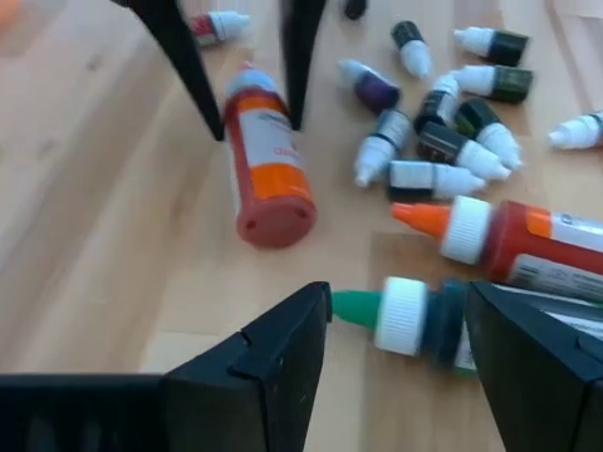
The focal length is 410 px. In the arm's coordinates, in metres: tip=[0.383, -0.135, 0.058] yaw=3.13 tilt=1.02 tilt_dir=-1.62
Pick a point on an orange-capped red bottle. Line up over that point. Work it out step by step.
Orange-capped red bottle: pixel (548, 251)
Where the gripper would land: (380, 376)
Gap right in the image ≈ 0.063 m
Gap up in the image ≈ 0.036 m
Image right, in the arm's axes = (cos(yaw), sin(yaw)) = (cos(3.13), sin(3.13)) = (-1.000, 0.012)
Image up, in the arm's axes = (-sin(yaw), cos(yaw)) = (-0.012, -1.000)
Move = gap right * image right + gap up * image up = 0.063 * (-1.000, 0.012) + 0.036 * (-0.012, -1.000) = (-0.063, -0.035) m
New position = tip + move = (0.383, -0.135) + (-0.063, -0.035) = (0.320, -0.170) m
Distance to move = sqrt((-0.063)^2 + (-0.035)^2) = 0.072 m
Lined up before moving (within 0.02 m)? 0.072 >= 0.02, so no
